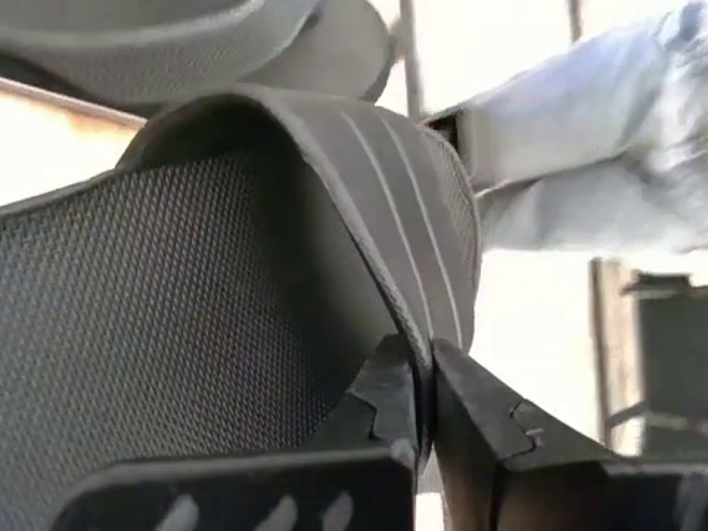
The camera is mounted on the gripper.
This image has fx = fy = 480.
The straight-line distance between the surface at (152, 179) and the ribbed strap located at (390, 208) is six centimetres.
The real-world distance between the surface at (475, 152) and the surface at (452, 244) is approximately fifteen centimetres.
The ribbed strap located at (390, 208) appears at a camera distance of eleven centimetres.
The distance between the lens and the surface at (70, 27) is nineteen centimetres.
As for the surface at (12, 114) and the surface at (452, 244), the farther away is the surface at (12, 114).
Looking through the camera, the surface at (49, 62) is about eighteen centimetres away.
